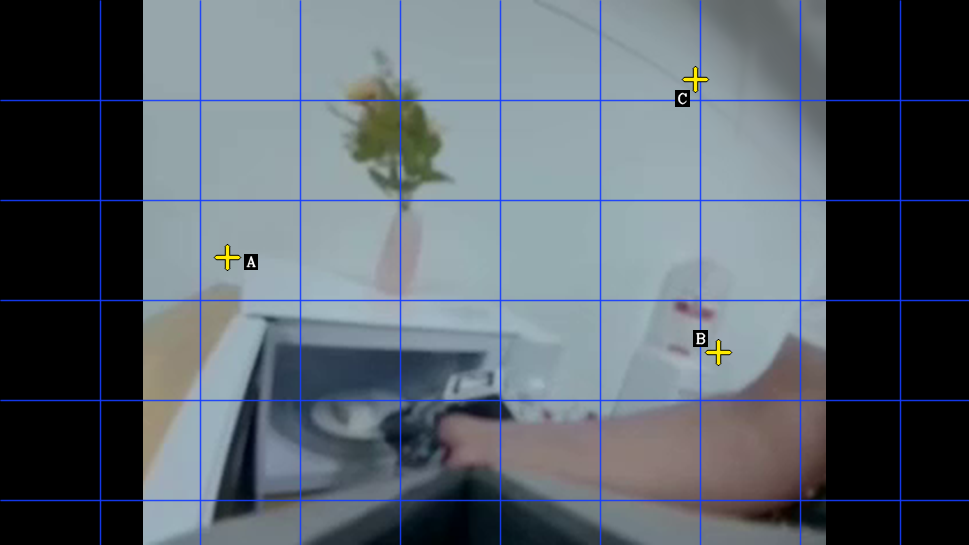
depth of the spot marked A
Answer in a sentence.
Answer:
It's about 1.01 m away.
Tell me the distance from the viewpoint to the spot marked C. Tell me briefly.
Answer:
Somewhere near 1.51 m.
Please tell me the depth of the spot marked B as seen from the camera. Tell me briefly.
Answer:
Roughly 1.86 m from the viewpoint.
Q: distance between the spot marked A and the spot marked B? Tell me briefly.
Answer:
approx 2.49 m
